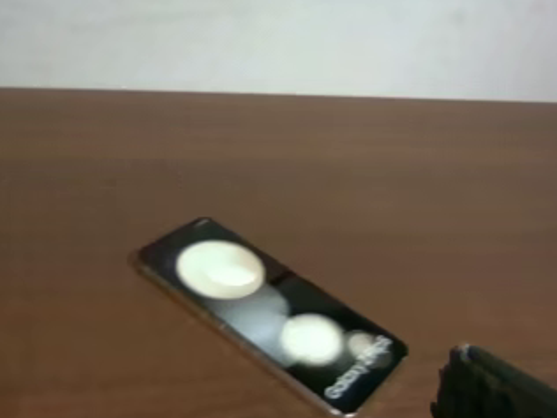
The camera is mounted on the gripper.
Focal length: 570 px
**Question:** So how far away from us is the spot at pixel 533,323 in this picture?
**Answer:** 40.1 cm

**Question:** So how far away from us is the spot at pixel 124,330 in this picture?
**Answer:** 33.0 cm

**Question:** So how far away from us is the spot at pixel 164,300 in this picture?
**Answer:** 35.7 cm

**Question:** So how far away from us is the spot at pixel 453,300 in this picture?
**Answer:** 40.5 cm

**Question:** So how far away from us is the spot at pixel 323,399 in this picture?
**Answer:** 30.9 cm

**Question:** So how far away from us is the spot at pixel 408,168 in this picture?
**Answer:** 55.2 cm

